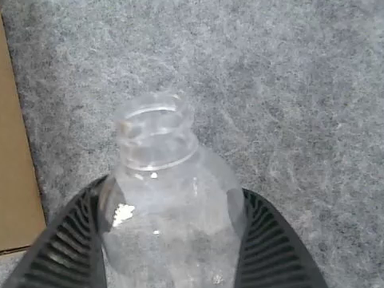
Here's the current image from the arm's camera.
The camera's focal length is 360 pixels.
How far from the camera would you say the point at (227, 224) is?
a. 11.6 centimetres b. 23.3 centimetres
a
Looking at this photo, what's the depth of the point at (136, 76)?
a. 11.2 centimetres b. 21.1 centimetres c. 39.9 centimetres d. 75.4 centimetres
b
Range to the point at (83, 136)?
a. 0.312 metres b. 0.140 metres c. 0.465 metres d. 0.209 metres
d
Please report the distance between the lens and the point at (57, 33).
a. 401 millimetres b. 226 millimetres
b
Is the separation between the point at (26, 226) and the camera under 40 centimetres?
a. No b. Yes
b
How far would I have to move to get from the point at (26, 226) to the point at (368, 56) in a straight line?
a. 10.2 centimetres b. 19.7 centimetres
b
